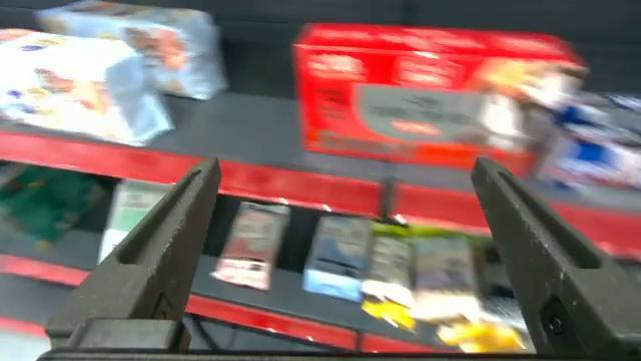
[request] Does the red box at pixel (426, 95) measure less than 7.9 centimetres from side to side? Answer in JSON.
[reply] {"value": false}
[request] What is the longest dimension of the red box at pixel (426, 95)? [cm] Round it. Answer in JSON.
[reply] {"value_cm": 23}
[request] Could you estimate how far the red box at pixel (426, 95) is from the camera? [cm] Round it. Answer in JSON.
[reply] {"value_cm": 30}
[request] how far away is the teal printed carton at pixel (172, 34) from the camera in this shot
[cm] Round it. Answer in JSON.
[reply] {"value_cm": 40}
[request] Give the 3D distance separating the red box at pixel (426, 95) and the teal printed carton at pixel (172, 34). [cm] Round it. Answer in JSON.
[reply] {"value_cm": 31}
